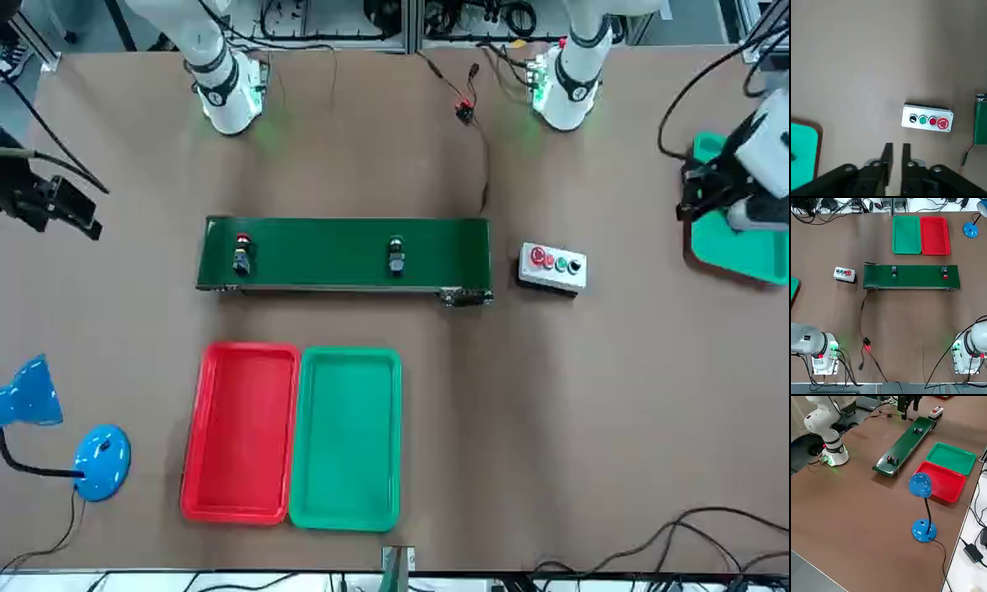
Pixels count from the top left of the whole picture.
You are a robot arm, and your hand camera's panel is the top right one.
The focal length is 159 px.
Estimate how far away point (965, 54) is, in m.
0.559
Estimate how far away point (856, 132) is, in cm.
61.7
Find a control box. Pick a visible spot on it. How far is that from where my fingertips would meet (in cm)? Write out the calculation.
Where the fingertips would meet: pixel (898, 151), depth: about 15.6 cm
Control box: pixel (927, 120), depth: about 53.2 cm
Forward = object depth - fingertip depth = 53.2 - 15.6 = 37.6 cm
Right of the fingertips: about 7.8 cm
Down from the fingertips: about 1.8 cm
Distance = sqrt(forward^2 + right^2 + down^2) = sqrt(37.6^2 + 7.8^2 + 1.8^2) = 38.4 cm
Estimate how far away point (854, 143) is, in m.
0.627
